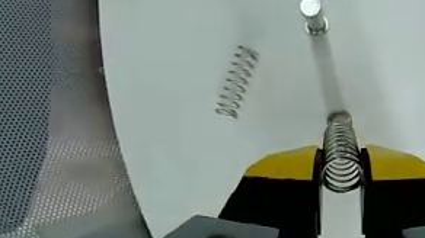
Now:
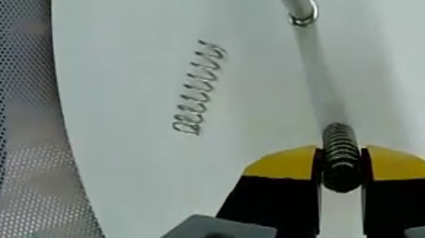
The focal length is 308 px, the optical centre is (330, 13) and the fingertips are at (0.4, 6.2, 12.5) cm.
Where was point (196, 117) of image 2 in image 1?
[234, 105]
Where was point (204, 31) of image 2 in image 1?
[240, 38]
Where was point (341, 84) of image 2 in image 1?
[347, 86]
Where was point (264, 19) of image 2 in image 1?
[287, 28]
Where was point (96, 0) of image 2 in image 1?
[144, 13]
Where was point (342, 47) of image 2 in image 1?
[347, 52]
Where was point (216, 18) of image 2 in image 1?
[248, 29]
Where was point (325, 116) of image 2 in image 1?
[331, 112]
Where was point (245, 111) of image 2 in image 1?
[273, 100]
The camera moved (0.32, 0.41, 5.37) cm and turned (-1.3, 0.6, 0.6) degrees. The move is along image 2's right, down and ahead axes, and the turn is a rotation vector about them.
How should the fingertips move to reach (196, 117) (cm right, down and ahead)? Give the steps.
Match in image 1: (234, 105)
Lens distortion: too large to triangulate
Depth ≈ 15.2 cm
Right of the camera ≈ -7.4 cm
Down from the camera ≈ 5.8 cm
From the fingertips = (right, down, depth) - fingertips = (-7.4, 5.8, 15.2) - (0.4, 6.2, 12.5) = (-7.8, -0.4, 2.7) cm
Between the fingers? no
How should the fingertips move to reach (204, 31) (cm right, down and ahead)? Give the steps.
Match in image 1: (240, 38)
Lens distortion: too large to triangulate
Depth ≈ 16.2 cm
Right of the camera ≈ -7.1 cm
Down from the camera ≈ 1.0 cm
From the fingertips = (right, down, depth) - fingertips = (-7.1, 1.0, 16.2) - (0.4, 6.2, 12.5) = (-7.5, -5.2, 3.7) cm
Between the fingers? no
